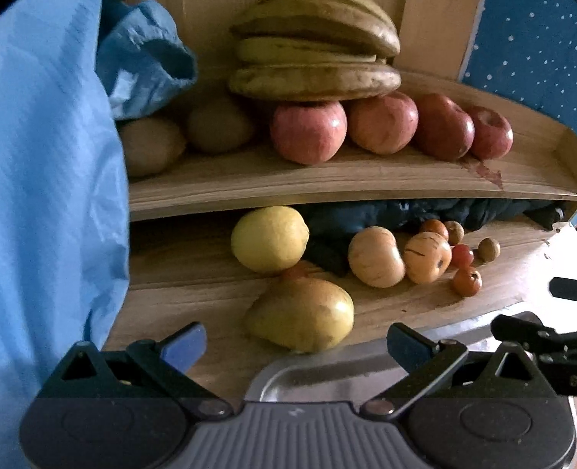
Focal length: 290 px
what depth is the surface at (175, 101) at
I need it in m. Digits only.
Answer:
0.212
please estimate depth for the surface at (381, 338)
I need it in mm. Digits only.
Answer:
192
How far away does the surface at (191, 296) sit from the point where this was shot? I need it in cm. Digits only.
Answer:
22.5
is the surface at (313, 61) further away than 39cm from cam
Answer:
no
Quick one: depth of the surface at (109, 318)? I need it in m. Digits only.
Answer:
0.196
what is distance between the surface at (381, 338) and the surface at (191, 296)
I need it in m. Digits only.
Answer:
0.157
